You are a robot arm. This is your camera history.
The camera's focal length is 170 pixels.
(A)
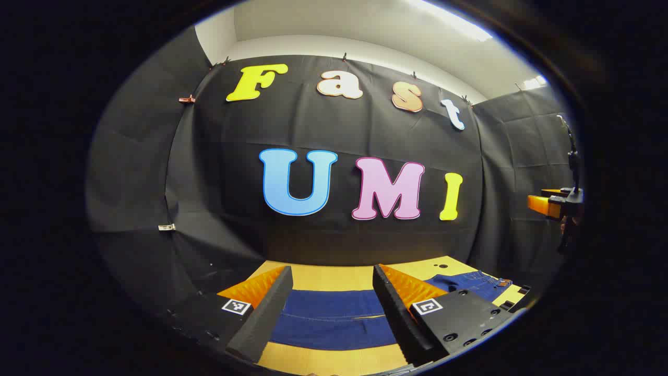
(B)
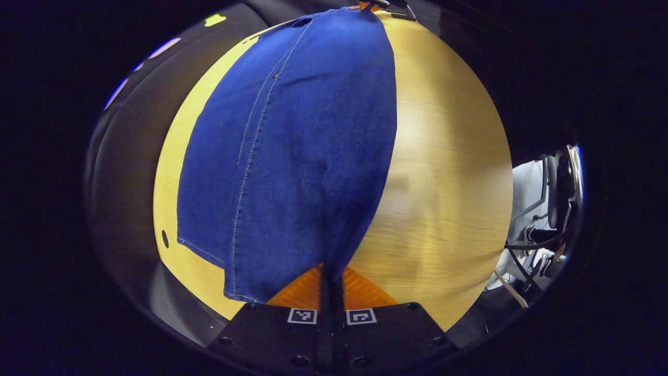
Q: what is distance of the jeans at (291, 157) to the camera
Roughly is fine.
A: About 15 cm.
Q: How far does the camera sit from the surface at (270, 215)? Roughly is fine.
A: About 15 cm.
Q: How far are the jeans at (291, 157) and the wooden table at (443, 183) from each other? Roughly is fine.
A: About 14 cm.
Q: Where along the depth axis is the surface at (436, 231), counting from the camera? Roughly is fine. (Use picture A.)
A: About 67 cm.
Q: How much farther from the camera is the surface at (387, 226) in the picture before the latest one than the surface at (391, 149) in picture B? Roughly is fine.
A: 53 cm.
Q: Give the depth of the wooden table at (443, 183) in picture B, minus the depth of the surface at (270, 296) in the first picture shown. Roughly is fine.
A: 4 cm.
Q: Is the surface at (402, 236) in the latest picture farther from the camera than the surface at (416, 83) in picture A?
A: No.
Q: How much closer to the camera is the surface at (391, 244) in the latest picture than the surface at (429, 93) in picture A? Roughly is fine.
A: 51 cm.
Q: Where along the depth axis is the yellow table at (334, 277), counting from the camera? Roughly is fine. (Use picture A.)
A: About 65 cm.
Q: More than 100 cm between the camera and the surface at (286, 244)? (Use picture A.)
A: No.
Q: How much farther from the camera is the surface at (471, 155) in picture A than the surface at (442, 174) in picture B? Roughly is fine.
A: 55 cm.
